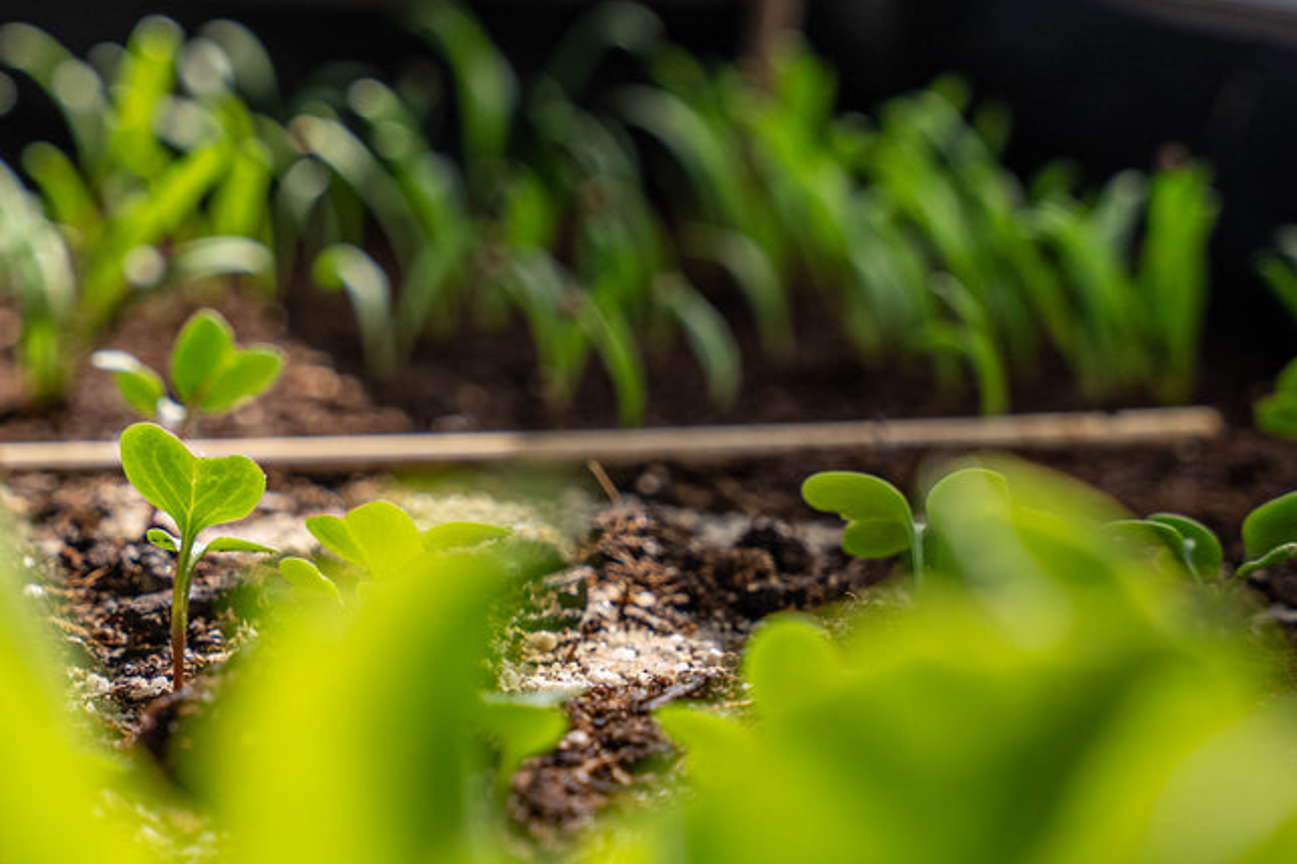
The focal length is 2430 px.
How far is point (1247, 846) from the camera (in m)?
0.177
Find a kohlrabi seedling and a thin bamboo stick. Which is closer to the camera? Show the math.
Kohlrabi seedling: at (188, 508), depth ≈ 28.7 cm
Thin bamboo stick: at (528, 444), depth ≈ 42.3 cm
Depths: 28.7 < 42.3
Closer: kohlrabi seedling
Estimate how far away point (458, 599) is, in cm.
18.2
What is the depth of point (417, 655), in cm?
18.2
